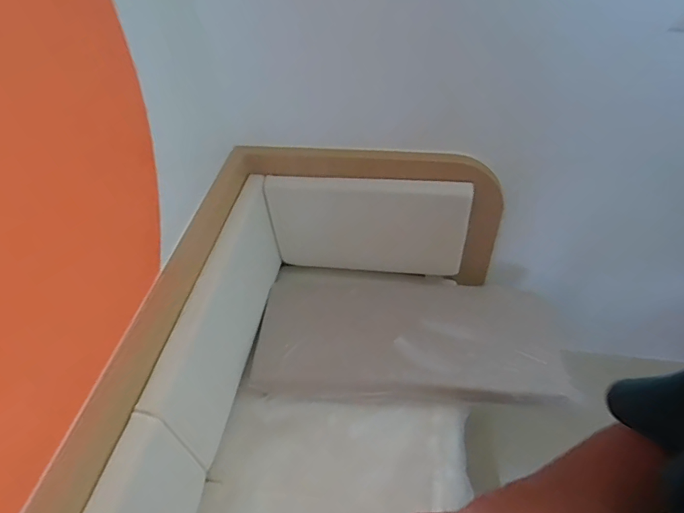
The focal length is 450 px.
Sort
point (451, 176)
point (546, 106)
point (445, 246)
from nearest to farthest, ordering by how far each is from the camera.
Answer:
point (546, 106) < point (451, 176) < point (445, 246)

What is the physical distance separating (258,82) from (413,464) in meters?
1.02

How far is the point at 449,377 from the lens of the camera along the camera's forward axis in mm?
1158

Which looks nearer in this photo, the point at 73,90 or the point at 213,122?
the point at 73,90

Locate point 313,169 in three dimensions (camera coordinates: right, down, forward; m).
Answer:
(-0.079, -0.240, 1.235)

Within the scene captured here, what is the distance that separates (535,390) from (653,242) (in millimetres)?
439

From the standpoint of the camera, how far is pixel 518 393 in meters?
1.12

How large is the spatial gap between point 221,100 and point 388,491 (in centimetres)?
107.3

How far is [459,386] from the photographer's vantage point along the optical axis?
1149mm

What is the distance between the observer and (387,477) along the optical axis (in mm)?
1030

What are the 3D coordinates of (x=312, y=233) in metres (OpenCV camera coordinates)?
(-0.088, -0.071, 1.348)

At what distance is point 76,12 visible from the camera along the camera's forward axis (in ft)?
2.40

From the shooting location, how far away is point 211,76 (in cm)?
116.5

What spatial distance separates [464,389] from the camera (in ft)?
3.72

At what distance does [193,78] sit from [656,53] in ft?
3.49

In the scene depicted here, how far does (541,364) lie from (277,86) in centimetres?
98.4

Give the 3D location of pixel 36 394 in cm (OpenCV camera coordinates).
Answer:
(-49.9, 22.5, 72.8)

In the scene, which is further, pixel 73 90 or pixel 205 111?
pixel 205 111

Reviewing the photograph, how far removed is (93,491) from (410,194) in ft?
3.12

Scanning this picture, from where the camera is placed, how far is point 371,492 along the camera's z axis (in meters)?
1.02

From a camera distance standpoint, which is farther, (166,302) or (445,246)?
(445,246)

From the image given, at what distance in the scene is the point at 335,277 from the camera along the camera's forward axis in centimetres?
138.0

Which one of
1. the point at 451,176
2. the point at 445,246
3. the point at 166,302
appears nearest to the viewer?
the point at 166,302
